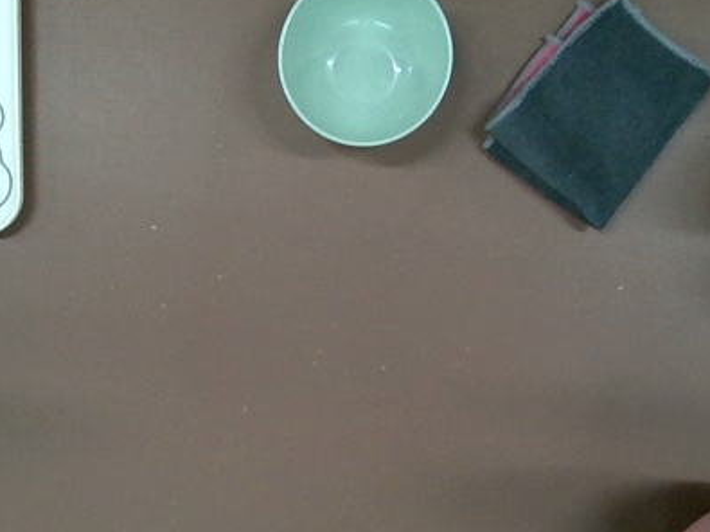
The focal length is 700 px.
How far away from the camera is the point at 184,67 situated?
54.4 centimetres

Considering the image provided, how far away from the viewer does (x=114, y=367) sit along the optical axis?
56.1cm

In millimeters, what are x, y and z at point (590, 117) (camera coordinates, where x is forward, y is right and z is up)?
(533, 173, 108)

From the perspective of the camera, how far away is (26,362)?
0.559m

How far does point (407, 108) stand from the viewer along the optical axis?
523mm

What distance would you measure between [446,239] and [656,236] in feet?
0.533

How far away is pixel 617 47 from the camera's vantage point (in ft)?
1.746

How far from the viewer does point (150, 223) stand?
0.553 m

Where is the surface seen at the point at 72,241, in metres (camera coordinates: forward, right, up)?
(0.553, -0.228, 0.019)

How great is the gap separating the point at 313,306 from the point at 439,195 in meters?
0.132

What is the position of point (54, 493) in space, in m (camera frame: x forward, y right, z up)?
(0.568, -0.257, -0.195)

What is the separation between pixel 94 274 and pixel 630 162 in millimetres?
425

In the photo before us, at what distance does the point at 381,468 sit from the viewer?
1.865 ft

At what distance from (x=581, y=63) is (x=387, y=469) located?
0.348 metres

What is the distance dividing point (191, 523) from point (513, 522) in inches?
10.69

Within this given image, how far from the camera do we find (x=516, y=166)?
0.539m

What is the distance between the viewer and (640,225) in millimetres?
554

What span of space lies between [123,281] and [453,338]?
0.889ft
